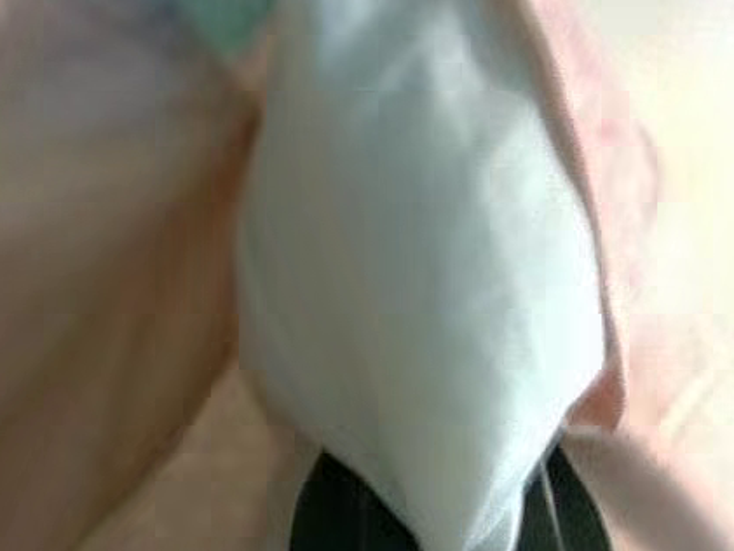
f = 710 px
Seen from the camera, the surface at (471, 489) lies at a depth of 65 mm.
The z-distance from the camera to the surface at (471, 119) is 75 mm.
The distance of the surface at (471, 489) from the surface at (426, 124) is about 37 mm.
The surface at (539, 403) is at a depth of 67 mm.
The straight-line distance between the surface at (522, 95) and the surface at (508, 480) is 40 mm.
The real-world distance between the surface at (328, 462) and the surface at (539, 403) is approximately 22 mm.
